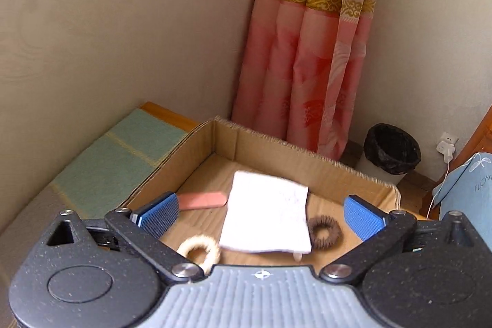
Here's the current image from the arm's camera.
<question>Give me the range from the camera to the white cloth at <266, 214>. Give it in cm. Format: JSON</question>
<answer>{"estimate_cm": 28.2}</answer>
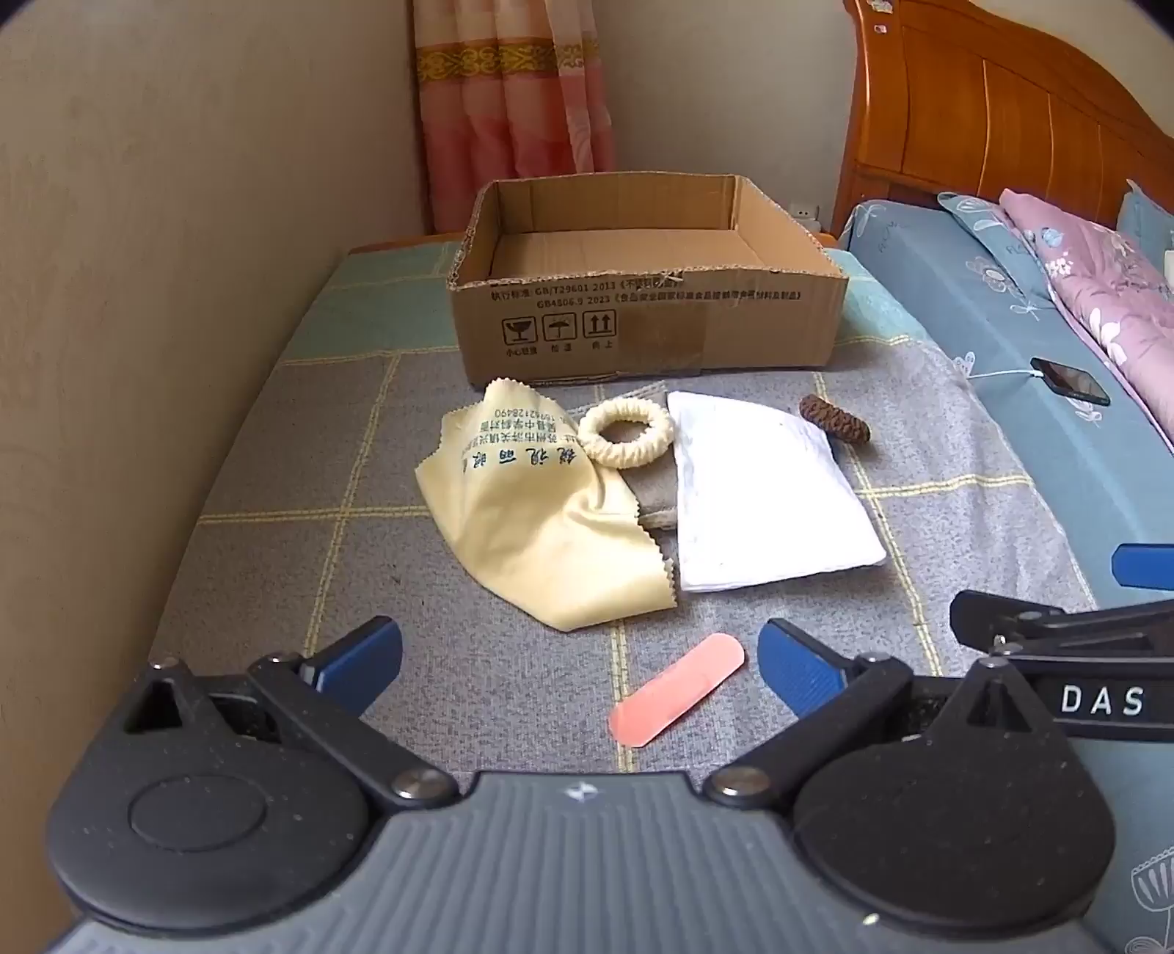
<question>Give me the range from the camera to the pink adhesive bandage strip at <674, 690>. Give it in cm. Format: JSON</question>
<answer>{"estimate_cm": 21.4}</answer>
